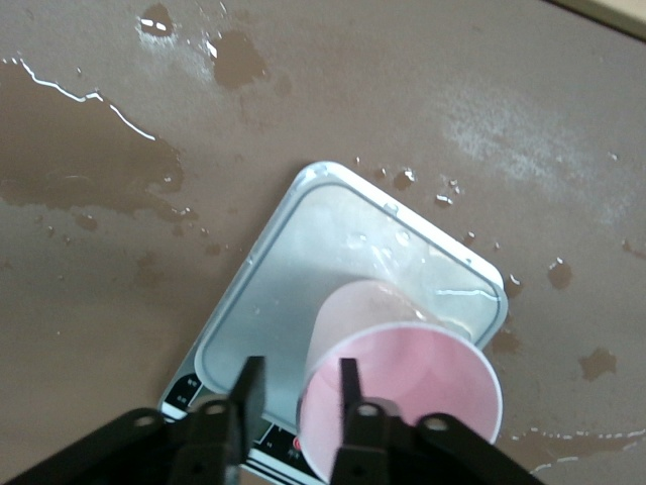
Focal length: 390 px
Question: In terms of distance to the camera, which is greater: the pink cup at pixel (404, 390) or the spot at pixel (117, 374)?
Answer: the spot at pixel (117, 374)

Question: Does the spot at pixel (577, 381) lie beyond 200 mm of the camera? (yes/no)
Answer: yes

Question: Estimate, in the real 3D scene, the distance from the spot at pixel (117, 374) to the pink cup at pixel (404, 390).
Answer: approx. 192 mm

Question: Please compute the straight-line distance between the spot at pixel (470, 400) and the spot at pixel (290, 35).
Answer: approx. 214 mm

